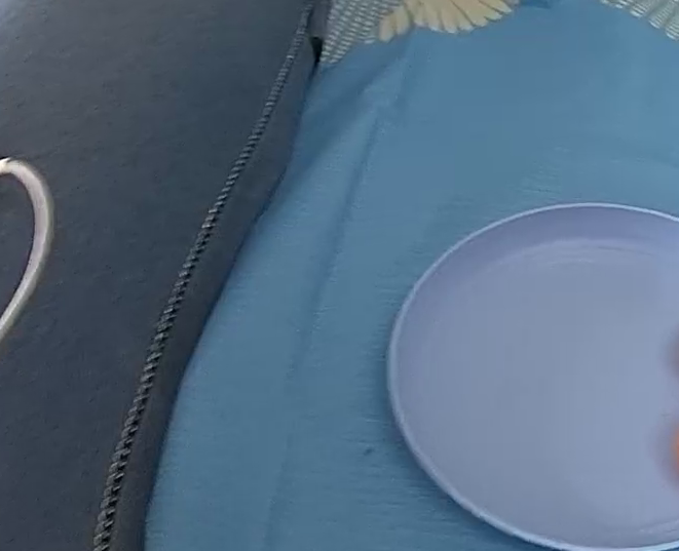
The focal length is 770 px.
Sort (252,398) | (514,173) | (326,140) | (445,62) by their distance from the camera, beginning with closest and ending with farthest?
(252,398) < (514,173) < (326,140) < (445,62)

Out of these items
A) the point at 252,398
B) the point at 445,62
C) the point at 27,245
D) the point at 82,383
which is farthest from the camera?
the point at 445,62

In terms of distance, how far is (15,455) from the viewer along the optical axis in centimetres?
27.6

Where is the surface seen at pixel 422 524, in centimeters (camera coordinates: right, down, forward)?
(3.4, 10.7, 31.6)

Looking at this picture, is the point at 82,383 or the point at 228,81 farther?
the point at 228,81

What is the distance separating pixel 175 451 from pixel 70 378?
0.199 feet

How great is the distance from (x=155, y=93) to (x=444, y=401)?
0.732 feet

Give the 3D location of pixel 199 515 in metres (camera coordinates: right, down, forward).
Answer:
(-0.064, 0.102, 0.320)

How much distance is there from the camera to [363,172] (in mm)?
472

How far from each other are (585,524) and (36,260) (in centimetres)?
24.1

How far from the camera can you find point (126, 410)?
13.64 inches

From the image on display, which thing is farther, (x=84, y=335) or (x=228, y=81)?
(x=228, y=81)

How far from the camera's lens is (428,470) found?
1.000ft

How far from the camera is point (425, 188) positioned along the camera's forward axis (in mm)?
457

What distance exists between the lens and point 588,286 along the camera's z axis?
377 mm

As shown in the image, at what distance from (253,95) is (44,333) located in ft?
0.80

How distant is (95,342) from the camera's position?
0.33m

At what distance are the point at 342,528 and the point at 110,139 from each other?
0.713ft

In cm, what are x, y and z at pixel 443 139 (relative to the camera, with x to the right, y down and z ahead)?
(6.4, -8.9, 48.7)

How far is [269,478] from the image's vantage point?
0.34 metres

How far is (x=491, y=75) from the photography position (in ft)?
1.74

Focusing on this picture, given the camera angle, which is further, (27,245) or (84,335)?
(84,335)

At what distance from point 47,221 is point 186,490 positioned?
0.441 ft
